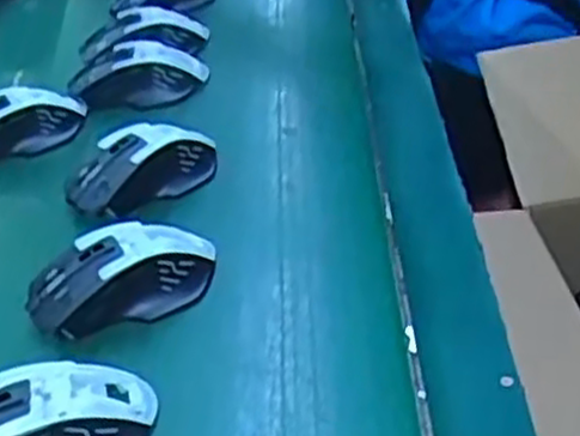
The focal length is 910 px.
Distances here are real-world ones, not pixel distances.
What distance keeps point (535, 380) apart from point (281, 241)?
237mm

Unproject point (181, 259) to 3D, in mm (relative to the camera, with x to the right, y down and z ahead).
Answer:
(-65, 25, 545)

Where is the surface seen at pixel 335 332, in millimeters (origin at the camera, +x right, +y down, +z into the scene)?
(26, 65, 517)

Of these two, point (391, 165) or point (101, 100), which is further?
point (101, 100)

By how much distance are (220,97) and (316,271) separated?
10.04 inches

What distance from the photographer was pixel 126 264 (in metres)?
0.525

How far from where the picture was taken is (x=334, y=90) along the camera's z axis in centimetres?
73.8

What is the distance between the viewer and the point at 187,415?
47.5 centimetres

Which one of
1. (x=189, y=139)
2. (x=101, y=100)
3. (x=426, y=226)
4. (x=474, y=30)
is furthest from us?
(x=474, y=30)

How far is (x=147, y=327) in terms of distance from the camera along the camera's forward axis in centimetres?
52.9

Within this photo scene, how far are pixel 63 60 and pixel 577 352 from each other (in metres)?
0.623

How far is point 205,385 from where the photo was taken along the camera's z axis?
1.613 feet

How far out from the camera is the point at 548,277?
706 millimetres

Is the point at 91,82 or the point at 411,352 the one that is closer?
the point at 411,352

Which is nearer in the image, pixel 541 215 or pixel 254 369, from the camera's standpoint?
pixel 254 369

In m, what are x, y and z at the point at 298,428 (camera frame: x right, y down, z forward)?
(0.004, 0.108, 0.462)

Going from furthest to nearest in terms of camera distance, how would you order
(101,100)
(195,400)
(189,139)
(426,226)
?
(101,100) → (189,139) → (426,226) → (195,400)

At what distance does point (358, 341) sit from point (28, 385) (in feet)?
0.582

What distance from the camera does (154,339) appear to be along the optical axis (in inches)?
20.40

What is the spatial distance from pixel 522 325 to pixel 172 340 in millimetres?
290

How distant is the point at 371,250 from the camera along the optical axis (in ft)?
1.866

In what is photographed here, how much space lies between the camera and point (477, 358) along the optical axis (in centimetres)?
48.0
